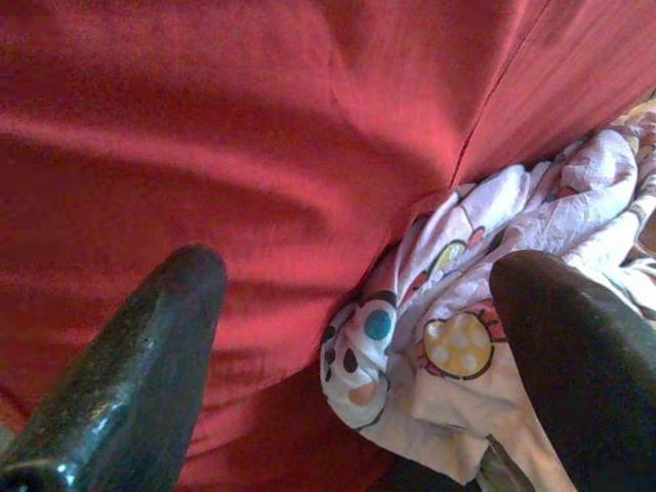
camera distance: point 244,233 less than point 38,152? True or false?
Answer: False.
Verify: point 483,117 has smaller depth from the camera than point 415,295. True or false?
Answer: True.
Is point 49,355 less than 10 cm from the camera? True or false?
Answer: False.
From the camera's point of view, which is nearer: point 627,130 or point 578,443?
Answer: Point 578,443, I think.
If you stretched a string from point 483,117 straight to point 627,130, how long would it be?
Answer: Straight line: 39.4 cm.
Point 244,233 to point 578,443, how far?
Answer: Approximately 11.7 cm.
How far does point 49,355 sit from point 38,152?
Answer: approx 9.8 cm
